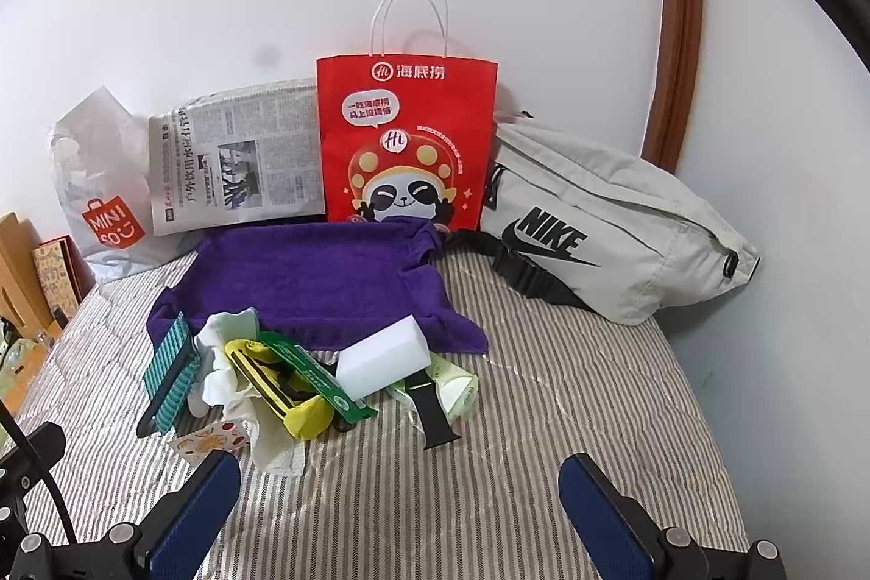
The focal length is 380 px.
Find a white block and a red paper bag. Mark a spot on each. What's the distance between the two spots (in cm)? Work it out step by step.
White block: pixel (397, 351), depth ≈ 31.5 cm
Red paper bag: pixel (407, 125), depth ≈ 43.0 cm
Difference across the image ≈ 29.3 cm
Depth difference = 43.0 − 31.5 = 11.5 cm
Total distance = √(difference across the image² + depth difference²) = √(29.3² + 11.5²) = 31.5 cm
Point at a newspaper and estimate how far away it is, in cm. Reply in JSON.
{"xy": [238, 155], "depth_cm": 45.0}
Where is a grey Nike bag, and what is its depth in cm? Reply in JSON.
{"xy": [580, 211], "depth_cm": 40.4}
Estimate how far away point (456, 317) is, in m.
0.392
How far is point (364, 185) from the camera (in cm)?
48.9
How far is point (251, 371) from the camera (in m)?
0.298
